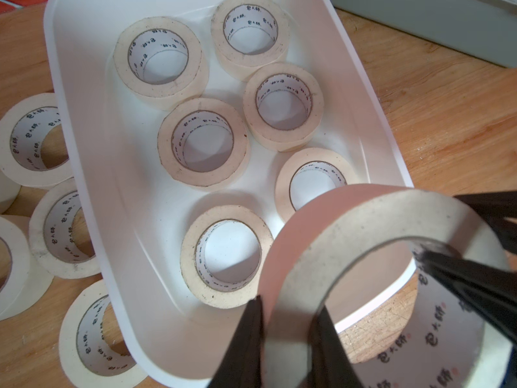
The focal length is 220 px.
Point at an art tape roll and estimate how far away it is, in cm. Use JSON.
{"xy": [163, 86], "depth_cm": 29.2}
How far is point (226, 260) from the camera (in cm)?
29.7
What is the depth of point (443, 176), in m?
0.352
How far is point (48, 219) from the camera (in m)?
0.261
